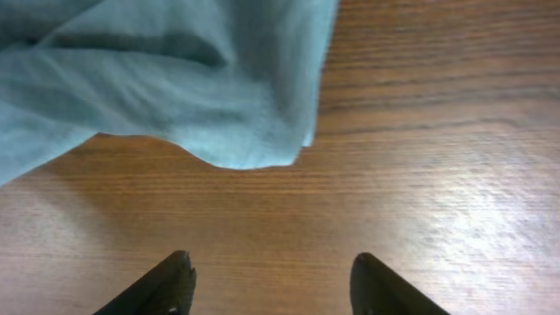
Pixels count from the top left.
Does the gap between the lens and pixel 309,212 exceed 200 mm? no
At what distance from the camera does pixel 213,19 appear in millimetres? 123
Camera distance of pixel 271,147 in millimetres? 141
